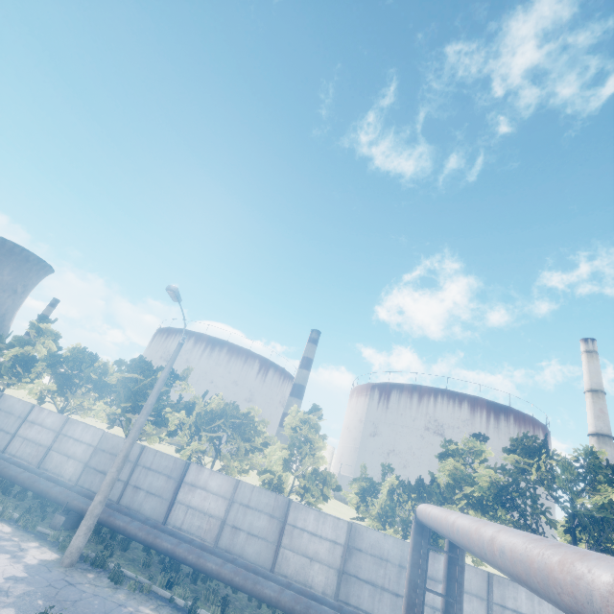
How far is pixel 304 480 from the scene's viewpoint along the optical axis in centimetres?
1792

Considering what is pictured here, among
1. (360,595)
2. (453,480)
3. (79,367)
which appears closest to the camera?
(360,595)

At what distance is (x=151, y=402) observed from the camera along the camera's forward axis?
13141 millimetres

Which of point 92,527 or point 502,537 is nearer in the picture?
point 502,537

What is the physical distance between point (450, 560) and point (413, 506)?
7.95 metres

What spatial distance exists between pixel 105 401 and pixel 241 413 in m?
12.9

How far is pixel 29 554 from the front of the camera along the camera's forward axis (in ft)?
34.9

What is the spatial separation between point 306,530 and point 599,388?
279ft

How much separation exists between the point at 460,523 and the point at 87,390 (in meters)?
27.6

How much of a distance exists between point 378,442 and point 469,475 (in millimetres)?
60429

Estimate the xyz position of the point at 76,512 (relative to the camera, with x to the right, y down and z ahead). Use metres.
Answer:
(-9.97, 8.89, 13.27)

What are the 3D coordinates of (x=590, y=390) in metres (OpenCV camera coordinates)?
(63.43, 18.78, 68.69)

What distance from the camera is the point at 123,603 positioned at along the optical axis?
9641mm

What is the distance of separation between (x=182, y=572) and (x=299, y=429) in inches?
349

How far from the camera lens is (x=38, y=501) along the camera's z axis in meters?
14.2

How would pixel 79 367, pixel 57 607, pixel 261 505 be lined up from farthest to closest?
pixel 79 367 → pixel 261 505 → pixel 57 607

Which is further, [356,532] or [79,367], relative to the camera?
[79,367]

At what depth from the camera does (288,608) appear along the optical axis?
10656 millimetres

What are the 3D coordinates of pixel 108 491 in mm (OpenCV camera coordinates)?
(-7542, 7031, 11688)

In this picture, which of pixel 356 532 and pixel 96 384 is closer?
pixel 356 532

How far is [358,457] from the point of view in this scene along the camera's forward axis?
78.5m

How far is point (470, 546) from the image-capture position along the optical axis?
196 inches

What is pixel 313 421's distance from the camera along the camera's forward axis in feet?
62.4
